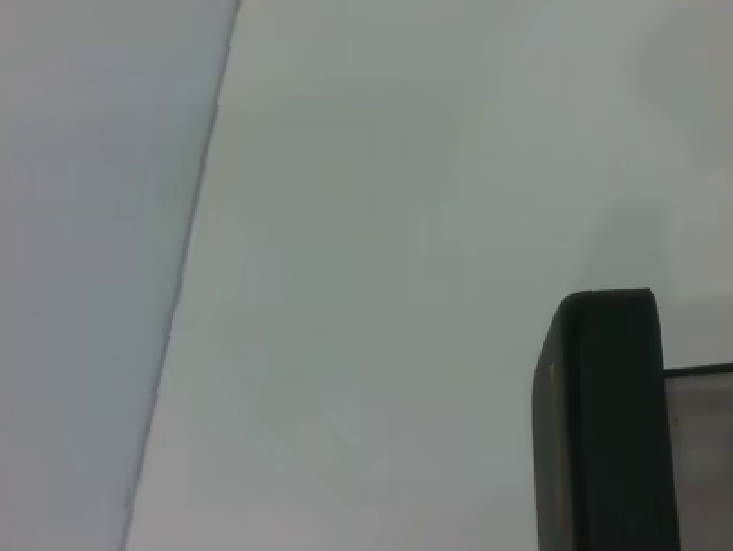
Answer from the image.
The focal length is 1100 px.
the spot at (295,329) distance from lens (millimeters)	399
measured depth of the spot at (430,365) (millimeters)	362
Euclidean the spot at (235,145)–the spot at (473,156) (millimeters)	114
